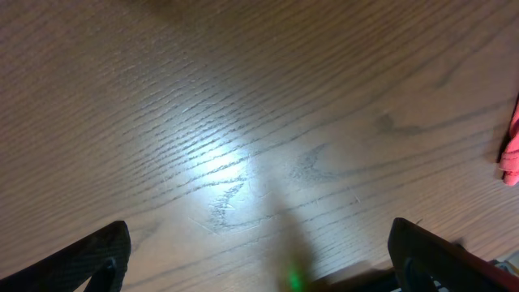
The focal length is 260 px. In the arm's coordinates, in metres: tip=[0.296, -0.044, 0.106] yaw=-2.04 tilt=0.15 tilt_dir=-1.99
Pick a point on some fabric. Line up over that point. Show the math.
Fabric: at (508, 165)
Spot straight below the gripper: (234, 127)
Error right in the picture: about 0.255 m
Error up in the picture: about -0.046 m
Picture right, in the arm's axes = (cos(yaw), sin(yaw)) = (cos(-2.04), sin(-2.04)) = (-0.452, -0.892)
Picture up, in the arm's axes = (-sin(yaw), cos(yaw)) = (0.892, -0.452)
Move = error right * picture right + error up * picture up = 0.255 * (-0.452, -0.892) + (-0.046) * (0.892, -0.452) = (-0.156, -0.207) m
Goal = tip + move = (0.296, -0.044) + (-0.156, -0.207) = (0.140, -0.251) m
Distance to move = sqrt((-0.156)^2 + (-0.207)^2) = 0.259 m
Lined up to begin with (within 0.02 m)? 0.259 >= 0.02, so no
